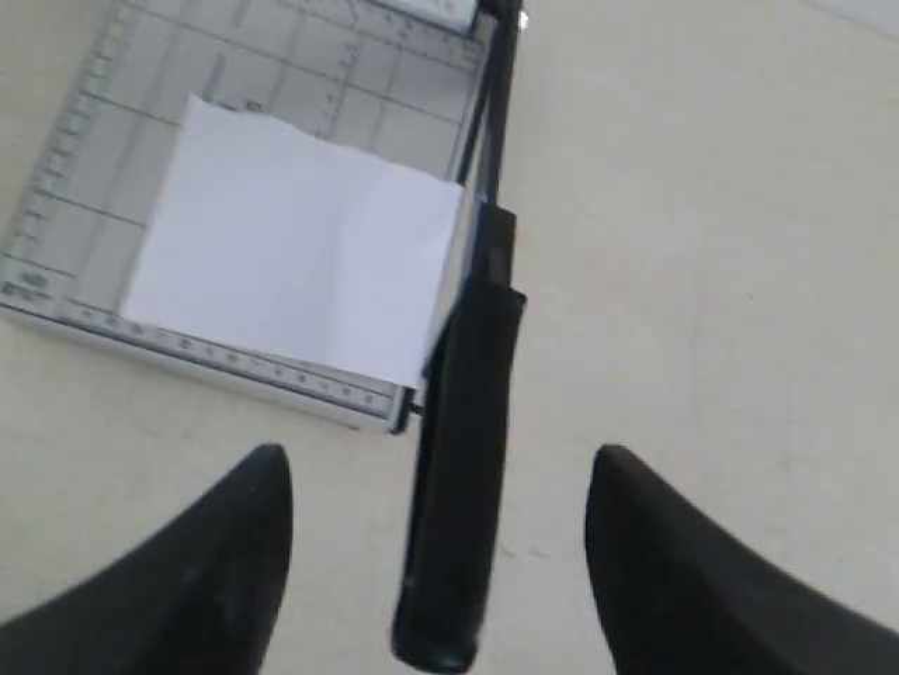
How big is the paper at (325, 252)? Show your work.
Physical size: about 13.1 cm
Endpoints: (157, 206), (439, 283)
Size in pixels = sqrt((439 - 157)^2 + (283 - 206)^2) = 292 px
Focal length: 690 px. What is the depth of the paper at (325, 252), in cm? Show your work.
Depth = focal length * physical size / size in pixels = 690 * 13.1 / 292 = 31.0 cm
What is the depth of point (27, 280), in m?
0.293
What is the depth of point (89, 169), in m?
0.309
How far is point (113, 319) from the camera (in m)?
0.296
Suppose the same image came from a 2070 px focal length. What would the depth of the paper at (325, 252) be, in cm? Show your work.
Depth = focal length * physical size / size in pixels = 2070 * 13.1 / 292 = 92.9 cm
